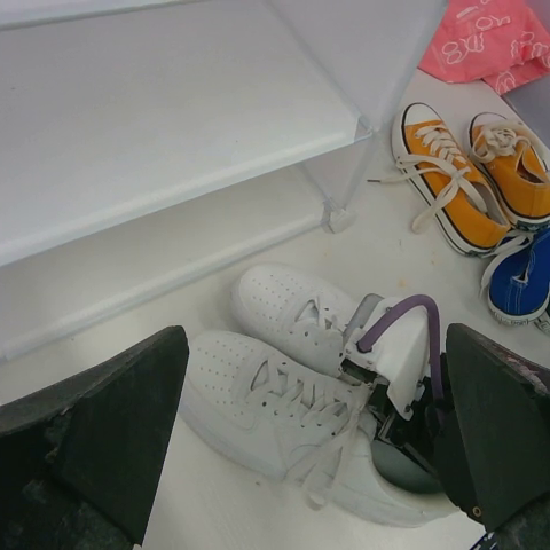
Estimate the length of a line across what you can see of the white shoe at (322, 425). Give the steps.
Physical size ≈ 9.3 cm
Edge pixels: (299, 482), (341, 382)
Size in pixels = √((341 − 299)² + (482 − 382)²) = 108 px
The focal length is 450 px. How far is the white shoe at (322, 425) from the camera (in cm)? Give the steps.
Depth = focal length × physical size / size in pixels = 450 × 9.3 / 108 = 38.8 cm
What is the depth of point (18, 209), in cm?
31.5
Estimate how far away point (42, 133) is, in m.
0.349
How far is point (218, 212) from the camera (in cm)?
53.3
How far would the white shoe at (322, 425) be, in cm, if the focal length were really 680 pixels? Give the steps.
Depth = focal length × physical size / size in pixels = 680 × 9.3 / 108 = 58.6 cm
